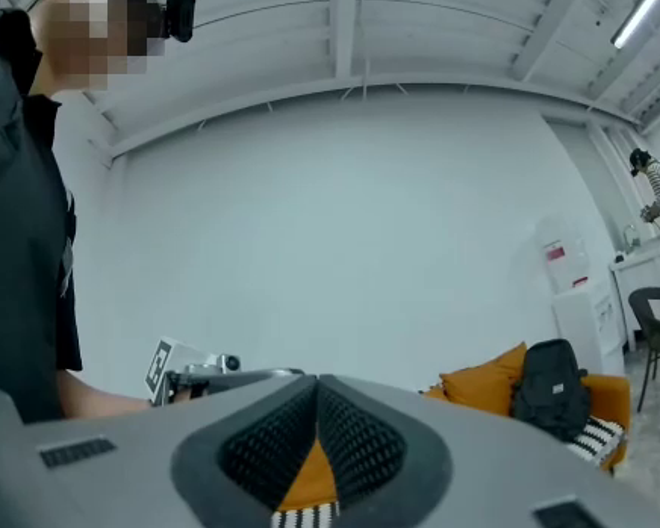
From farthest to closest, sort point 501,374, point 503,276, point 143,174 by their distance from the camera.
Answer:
point 143,174 > point 503,276 > point 501,374

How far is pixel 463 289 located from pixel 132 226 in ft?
7.162

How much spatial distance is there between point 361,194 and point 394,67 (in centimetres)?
112.2

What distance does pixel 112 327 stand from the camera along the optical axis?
109.9cm

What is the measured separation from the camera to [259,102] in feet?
4.584

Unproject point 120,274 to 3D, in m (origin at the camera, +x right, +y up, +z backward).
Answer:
(-1.405, -0.069, -1.201)

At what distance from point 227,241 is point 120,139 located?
132.6 cm

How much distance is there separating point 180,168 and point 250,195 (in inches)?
25.46

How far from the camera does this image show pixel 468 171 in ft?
4.590

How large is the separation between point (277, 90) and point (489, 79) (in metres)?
1.822

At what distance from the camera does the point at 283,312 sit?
1.165 metres

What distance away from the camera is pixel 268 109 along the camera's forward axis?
5.019 feet

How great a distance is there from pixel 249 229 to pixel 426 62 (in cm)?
192.0

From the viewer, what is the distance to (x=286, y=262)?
4.050 feet

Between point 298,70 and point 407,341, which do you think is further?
point 298,70

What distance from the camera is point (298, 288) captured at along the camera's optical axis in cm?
119.9

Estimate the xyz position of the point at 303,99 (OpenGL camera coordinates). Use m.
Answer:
(-0.192, 1.290, -1.563)

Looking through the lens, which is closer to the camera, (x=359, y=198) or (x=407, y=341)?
(x=407, y=341)

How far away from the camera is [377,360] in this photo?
110.5 centimetres

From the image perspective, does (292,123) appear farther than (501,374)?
Yes

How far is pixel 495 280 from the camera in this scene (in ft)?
3.941

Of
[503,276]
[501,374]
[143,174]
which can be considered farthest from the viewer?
[143,174]

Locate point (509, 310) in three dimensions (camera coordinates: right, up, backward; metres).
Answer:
(1.054, -0.270, -1.154)
